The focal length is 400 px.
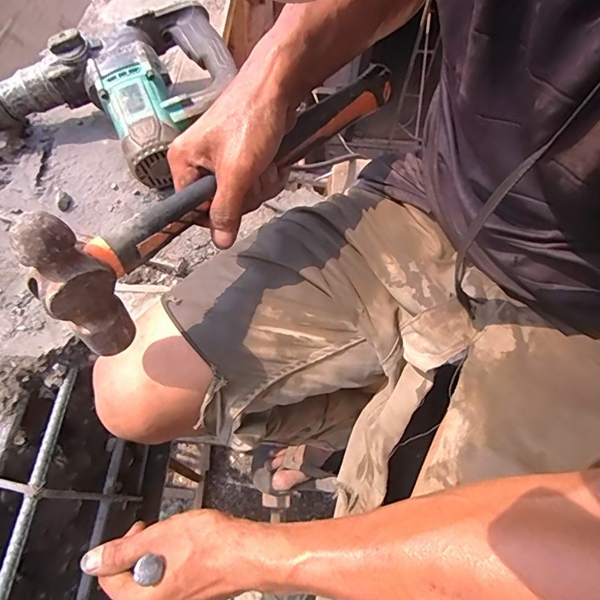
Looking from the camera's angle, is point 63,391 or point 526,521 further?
point 63,391

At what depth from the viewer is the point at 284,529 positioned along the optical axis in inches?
11.49

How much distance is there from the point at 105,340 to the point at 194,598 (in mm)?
199

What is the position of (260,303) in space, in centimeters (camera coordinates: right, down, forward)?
(-3.6, 0.4, 36.1)

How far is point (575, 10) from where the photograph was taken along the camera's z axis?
7.04 inches

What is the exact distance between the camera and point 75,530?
0.583 m

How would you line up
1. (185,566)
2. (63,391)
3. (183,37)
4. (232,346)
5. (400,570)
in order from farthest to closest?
(183,37)
(63,391)
(232,346)
(185,566)
(400,570)

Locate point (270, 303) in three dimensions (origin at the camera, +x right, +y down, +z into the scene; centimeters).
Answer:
(-2.7, 0.4, 36.1)

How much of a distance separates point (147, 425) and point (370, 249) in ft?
0.830

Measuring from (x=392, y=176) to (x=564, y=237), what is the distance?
6.69 inches

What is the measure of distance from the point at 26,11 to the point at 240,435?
1.139 meters

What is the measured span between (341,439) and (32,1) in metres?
1.217

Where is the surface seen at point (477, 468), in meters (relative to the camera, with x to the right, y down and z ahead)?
(0.132, 0.125, 0.301)

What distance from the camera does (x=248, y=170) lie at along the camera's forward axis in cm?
28.8

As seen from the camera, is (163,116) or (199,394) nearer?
(199,394)

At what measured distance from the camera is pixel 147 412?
0.349m

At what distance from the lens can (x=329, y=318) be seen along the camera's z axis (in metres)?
0.361

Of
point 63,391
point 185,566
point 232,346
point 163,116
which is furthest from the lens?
point 163,116

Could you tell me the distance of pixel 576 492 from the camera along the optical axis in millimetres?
221

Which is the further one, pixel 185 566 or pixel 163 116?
pixel 163 116

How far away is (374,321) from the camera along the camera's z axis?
1.177 feet

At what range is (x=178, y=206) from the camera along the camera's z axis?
293 mm

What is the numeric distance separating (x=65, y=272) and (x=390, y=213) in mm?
281
